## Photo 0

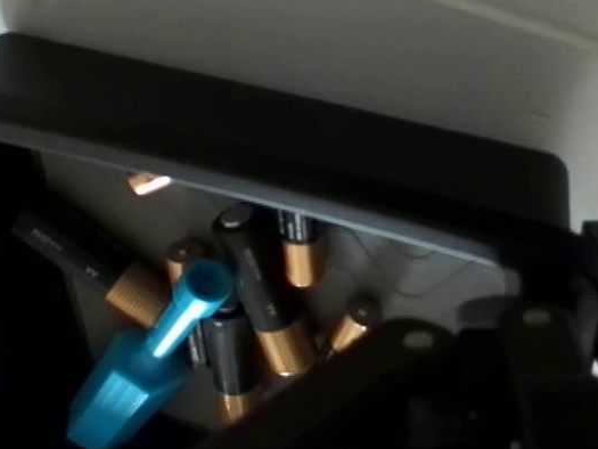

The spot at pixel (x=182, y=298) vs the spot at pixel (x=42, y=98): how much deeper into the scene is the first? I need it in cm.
Around 6.8 centimeters, I think.
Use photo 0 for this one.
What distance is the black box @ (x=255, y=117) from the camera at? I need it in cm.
Approximately 19.3 centimeters.
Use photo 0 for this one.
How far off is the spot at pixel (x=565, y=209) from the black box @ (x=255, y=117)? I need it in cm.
The distance is about 7.3 centimeters.
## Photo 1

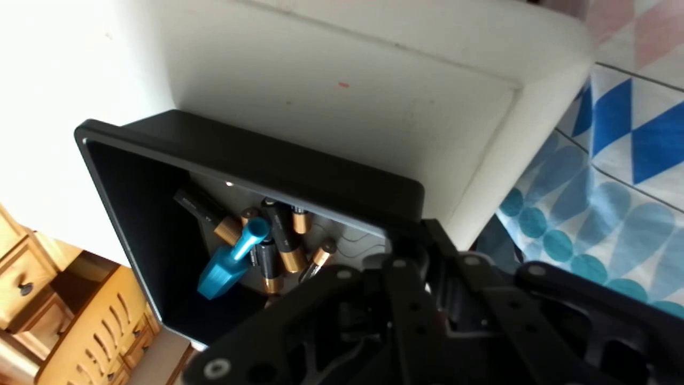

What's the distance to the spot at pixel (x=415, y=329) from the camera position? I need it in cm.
8.9 centimeters or so.
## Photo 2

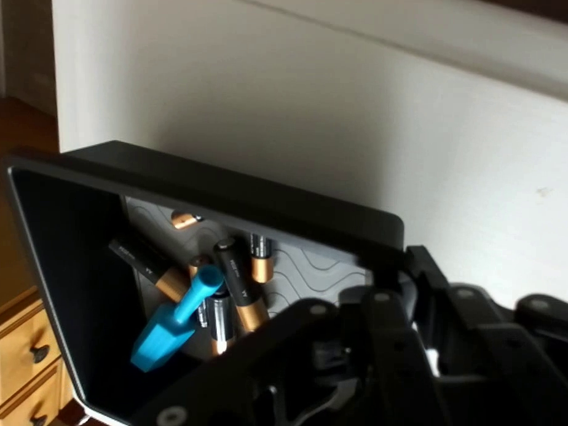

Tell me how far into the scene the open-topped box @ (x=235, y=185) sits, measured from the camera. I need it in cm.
It's roughly 19.4 centimeters from the lens.
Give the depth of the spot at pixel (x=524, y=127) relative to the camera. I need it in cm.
Close to 17.4 centimeters.
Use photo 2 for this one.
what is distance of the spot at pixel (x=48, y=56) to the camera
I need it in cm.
It's roughly 117.2 centimeters from the lens.
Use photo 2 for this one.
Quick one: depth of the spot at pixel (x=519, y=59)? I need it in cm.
The camera is 17.0 centimeters from the spot at pixel (x=519, y=59).
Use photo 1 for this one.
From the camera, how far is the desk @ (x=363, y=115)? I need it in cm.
18.2 centimeters or so.
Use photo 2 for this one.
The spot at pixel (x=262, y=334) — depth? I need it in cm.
Roughly 11.0 centimeters from the viewpoint.
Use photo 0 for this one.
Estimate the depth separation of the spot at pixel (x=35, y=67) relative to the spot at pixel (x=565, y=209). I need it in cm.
About 2.9 centimeters.
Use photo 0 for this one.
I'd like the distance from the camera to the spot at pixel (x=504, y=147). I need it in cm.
About 19.4 centimeters from the camera.
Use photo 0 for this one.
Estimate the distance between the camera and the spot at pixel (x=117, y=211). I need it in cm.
Somewhere near 26.7 centimeters.
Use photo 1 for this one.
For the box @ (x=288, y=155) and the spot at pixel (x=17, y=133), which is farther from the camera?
Probably the spot at pixel (x=17, y=133).
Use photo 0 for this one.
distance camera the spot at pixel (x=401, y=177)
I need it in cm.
About 17.5 centimeters.
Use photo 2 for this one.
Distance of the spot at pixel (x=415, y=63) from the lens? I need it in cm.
Approximately 18.1 centimeters.
